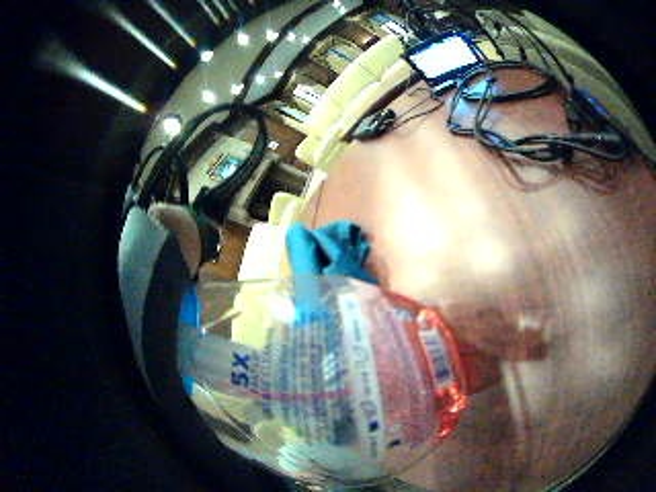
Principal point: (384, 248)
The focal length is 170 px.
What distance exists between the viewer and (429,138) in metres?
0.195

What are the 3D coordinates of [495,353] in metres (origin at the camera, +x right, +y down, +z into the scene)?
(0.073, 0.070, 0.080)

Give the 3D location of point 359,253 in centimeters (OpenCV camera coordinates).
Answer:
(-3.0, 0.6, 20.2)

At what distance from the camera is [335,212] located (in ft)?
1.054

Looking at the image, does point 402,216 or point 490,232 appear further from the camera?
point 402,216

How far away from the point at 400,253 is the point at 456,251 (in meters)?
0.058

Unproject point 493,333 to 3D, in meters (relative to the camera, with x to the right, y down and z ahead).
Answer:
(0.072, 0.057, 0.087)

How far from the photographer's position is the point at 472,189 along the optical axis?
0.435 ft

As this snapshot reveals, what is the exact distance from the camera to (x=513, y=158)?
0.106 meters

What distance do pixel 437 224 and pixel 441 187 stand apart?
0.138 feet

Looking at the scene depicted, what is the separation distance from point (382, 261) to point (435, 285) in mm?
70

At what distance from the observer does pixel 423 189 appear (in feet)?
0.575

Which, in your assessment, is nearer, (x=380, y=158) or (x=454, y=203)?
(x=454, y=203)

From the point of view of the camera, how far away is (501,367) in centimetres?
7.2

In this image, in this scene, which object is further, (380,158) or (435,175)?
(380,158)

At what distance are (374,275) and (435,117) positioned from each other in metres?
0.250

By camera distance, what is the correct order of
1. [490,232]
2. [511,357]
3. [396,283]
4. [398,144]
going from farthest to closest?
[398,144]
[396,283]
[490,232]
[511,357]

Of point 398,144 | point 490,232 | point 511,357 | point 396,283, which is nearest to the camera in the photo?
point 511,357

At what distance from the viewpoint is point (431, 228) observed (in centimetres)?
15.2

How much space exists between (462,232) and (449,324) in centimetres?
7.4

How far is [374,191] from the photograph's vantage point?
0.797 ft

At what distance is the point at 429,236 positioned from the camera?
0.496 feet

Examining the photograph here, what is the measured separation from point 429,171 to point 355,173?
0.625ft
